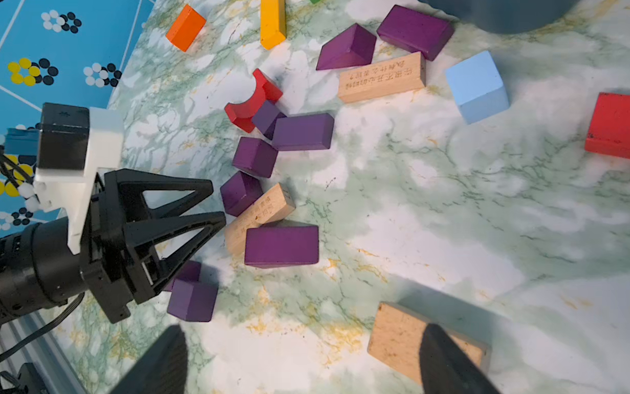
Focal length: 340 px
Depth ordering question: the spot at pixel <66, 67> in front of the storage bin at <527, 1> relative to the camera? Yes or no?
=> No.
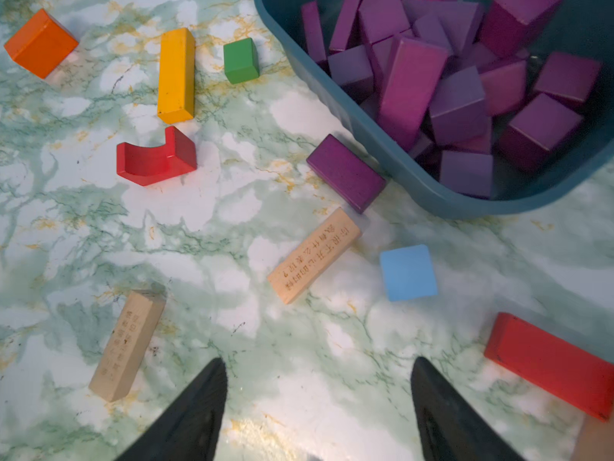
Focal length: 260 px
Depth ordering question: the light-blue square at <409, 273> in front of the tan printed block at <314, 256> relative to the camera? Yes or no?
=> Yes.
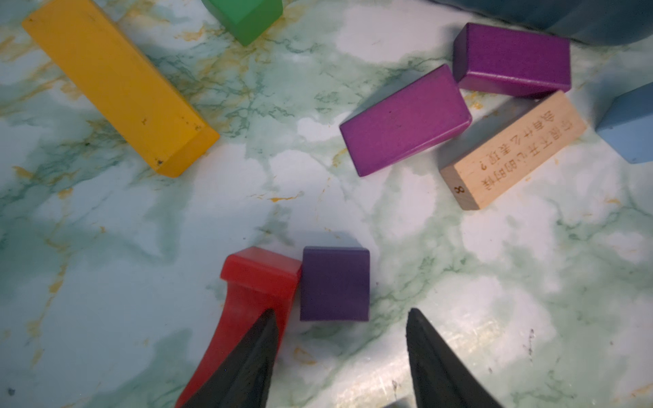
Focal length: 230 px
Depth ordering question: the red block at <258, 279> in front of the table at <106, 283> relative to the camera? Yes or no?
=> Yes.
